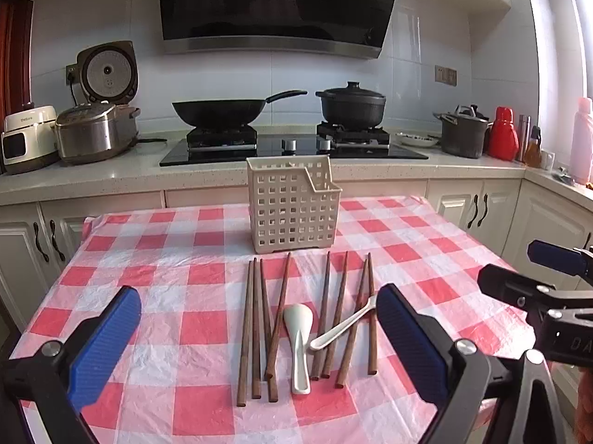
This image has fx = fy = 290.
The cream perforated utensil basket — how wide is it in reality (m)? 0.15m
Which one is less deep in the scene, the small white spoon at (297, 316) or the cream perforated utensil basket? the small white spoon
